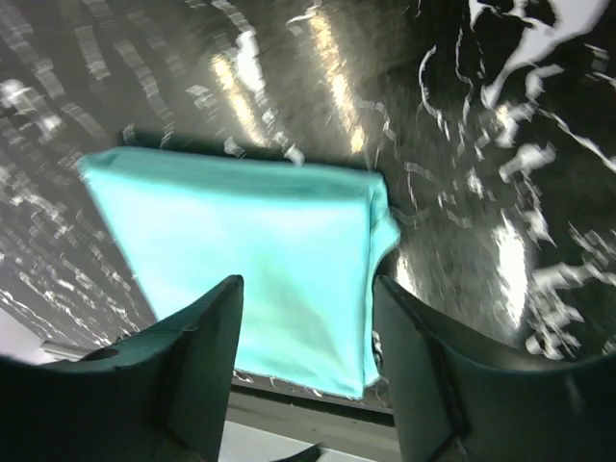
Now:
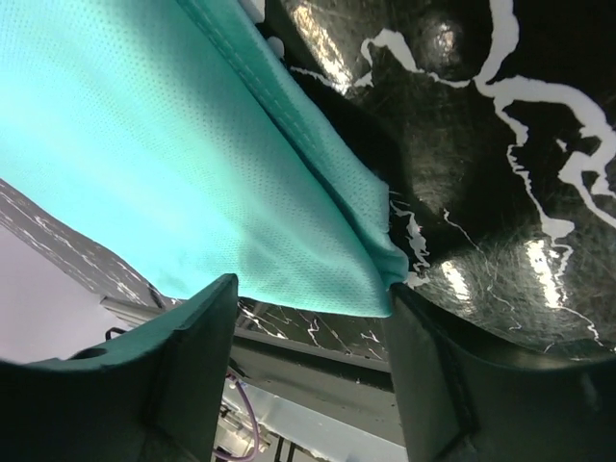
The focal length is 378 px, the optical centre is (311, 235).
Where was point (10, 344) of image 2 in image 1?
out of view
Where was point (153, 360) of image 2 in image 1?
on the gripper
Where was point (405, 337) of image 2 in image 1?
on the gripper
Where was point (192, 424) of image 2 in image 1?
on the gripper
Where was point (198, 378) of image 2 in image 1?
on the gripper
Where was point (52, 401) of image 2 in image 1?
on the gripper
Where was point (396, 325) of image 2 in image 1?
on the gripper
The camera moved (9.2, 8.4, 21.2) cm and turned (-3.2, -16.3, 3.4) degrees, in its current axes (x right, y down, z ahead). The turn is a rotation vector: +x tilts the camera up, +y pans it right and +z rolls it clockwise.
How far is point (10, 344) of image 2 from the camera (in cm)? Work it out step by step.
In image 1: out of view, so can't triangulate
Depth ≈ 62.5 cm
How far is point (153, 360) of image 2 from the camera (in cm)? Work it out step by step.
In image 1: it moves with the camera, so can't triangulate
Depth ≈ 7.2 cm
